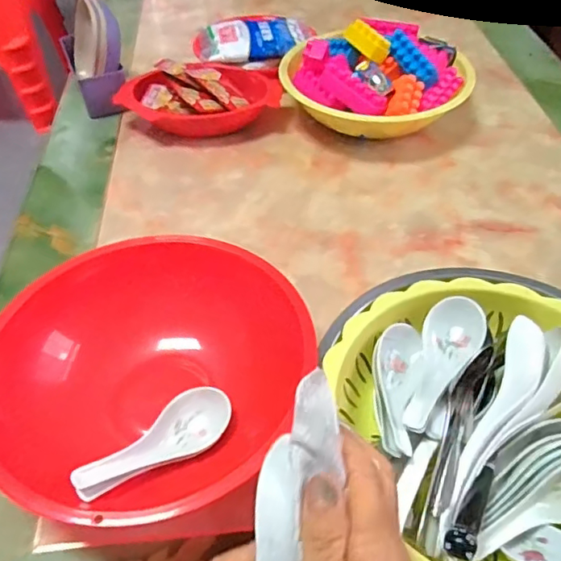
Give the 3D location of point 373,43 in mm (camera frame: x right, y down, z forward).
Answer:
(119, -303, 704)

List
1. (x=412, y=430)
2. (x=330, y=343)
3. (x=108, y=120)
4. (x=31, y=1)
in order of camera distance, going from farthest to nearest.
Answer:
(x=31, y=1), (x=108, y=120), (x=330, y=343), (x=412, y=430)

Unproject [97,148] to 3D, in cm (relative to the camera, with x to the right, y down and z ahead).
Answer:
(-24.4, -17.6, 73.6)

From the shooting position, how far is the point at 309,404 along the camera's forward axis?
0.26 m

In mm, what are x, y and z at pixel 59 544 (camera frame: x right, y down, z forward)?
(-158, 189, 394)

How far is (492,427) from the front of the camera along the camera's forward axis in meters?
0.39

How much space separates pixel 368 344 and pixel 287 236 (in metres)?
0.20

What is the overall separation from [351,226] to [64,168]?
0.37 metres

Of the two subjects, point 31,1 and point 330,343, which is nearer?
point 330,343

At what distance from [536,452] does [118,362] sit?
0.32 metres

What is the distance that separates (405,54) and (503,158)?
182 mm

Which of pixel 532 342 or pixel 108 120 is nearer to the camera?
pixel 532 342

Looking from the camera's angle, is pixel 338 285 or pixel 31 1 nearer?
pixel 338 285

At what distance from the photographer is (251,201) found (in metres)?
0.65

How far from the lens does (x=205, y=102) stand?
0.71 meters

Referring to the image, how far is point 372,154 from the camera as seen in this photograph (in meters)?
0.71

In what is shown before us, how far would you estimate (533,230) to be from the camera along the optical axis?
60.2cm

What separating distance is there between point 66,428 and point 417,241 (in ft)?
1.30

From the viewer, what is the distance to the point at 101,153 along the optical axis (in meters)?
0.73

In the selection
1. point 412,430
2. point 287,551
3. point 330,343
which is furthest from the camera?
point 330,343

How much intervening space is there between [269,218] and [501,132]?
0.35 m

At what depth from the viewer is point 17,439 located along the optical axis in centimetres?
38.1

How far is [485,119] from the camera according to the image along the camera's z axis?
753 millimetres
